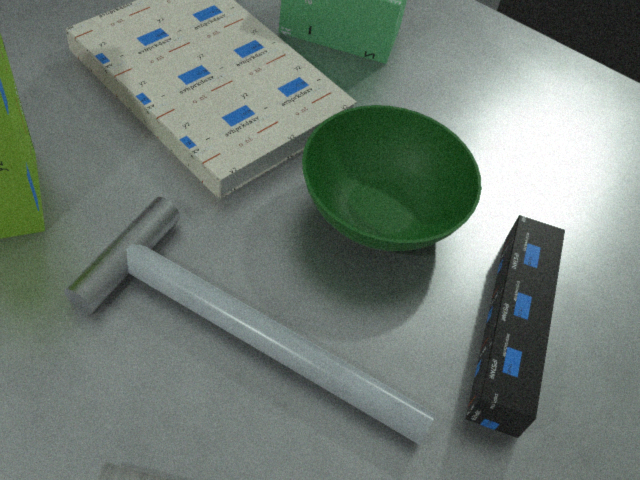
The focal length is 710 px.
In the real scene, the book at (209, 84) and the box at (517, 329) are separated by 0.36 metres, point to point.
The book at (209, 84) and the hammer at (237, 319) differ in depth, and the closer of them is the hammer.
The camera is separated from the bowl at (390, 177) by 0.67 metres.
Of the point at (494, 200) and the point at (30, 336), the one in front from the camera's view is the point at (30, 336).
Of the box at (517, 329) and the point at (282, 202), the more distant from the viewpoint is the point at (282, 202).
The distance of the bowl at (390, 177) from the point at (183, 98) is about 0.21 metres.
